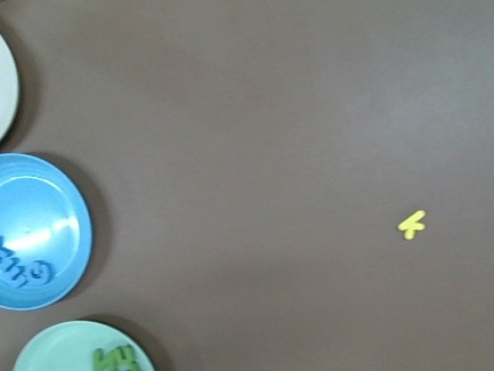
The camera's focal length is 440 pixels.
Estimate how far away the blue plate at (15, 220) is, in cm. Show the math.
True size ≈ 19.6 cm
Edge pixels: (17, 154), (17, 308)
Size in pixels = 308 − 154 = 154 px
Distance from the camera = focal length × true size / size in pixels = 440 × 19.6 / 154 = 56.0 cm
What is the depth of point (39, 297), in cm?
56.7
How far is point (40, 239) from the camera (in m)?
0.572
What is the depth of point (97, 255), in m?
0.572
